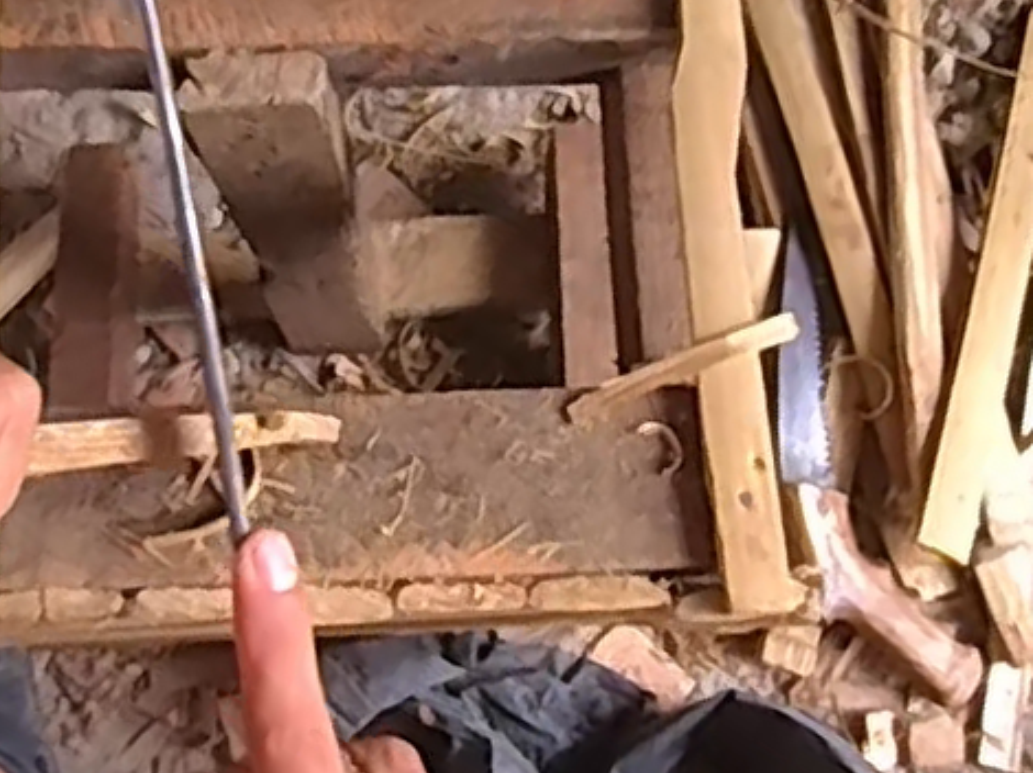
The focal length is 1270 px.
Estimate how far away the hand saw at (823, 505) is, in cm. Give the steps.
Edges: (784, 255), (974, 698)
Real size: about 28.9 cm
Apparent size = sqrt((974 - 784)^2 + (698 - 255)^2) = 482 px
Distance from the camera = focal length * real size / apparent size = 1270 * 28.9 / 482 = 76.1 cm
